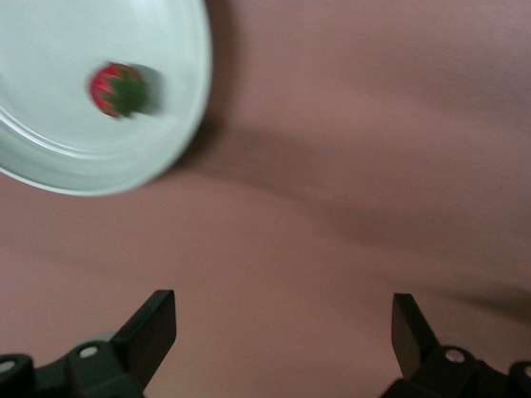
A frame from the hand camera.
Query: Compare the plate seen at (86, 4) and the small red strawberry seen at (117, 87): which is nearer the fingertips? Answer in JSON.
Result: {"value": "small red strawberry"}
